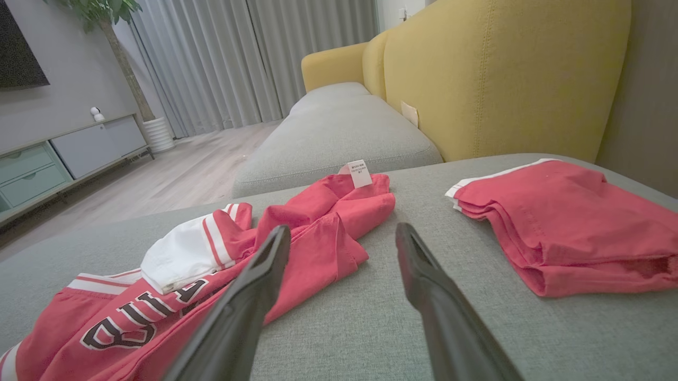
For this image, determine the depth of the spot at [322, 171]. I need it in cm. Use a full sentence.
The spot at [322, 171] appears at a camera distance of 63.9 cm.
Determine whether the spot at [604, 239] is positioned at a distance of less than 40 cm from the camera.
Yes.
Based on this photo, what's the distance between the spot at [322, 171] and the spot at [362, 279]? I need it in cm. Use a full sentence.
The distance from the spot at [322, 171] to the spot at [362, 279] is 44.4 cm.
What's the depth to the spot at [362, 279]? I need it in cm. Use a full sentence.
The camera depth at the spot at [362, 279] is 22.9 cm.
